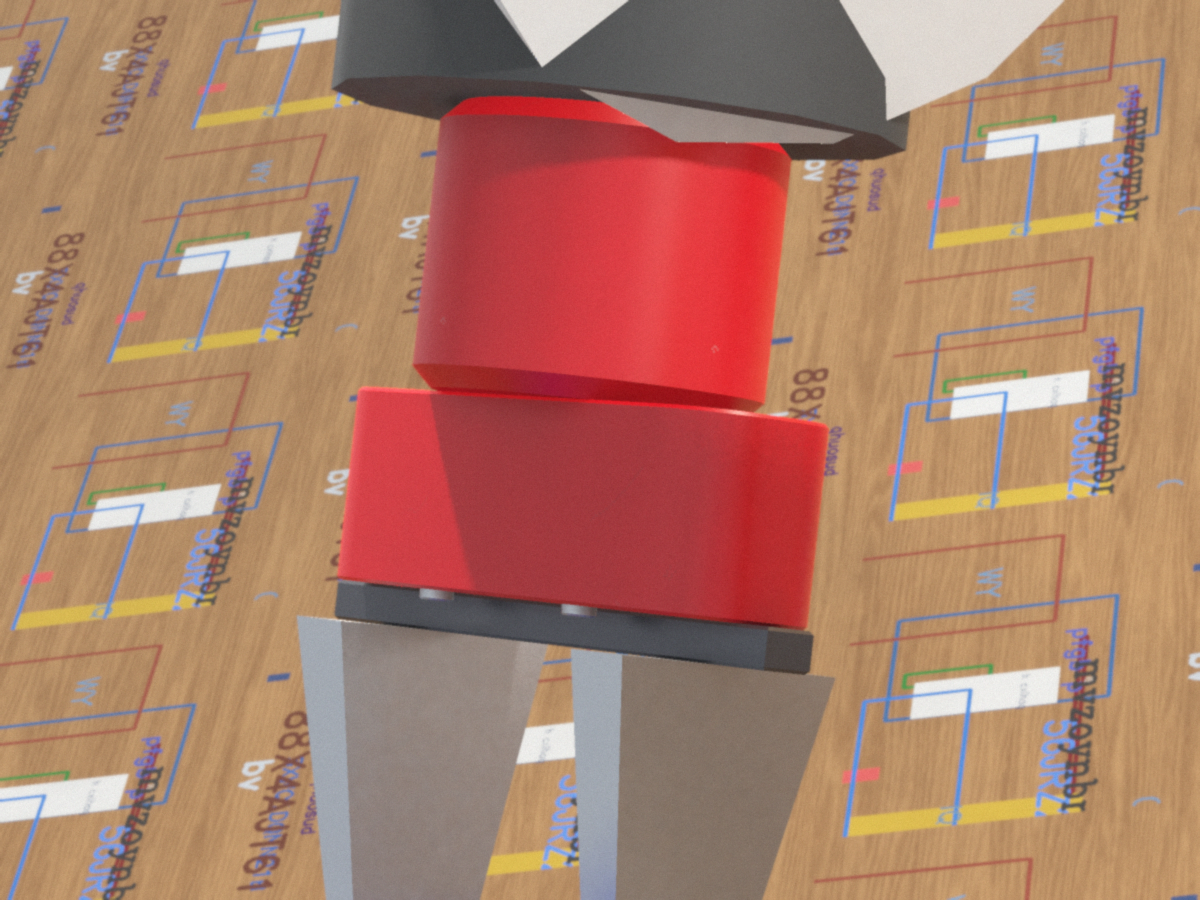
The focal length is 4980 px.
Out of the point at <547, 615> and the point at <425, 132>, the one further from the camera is the point at <425, 132>.
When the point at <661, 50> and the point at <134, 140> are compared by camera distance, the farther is the point at <134, 140>.
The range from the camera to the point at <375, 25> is 0.70 m.
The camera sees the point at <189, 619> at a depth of 2.98 m.
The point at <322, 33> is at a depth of 3.51 m.
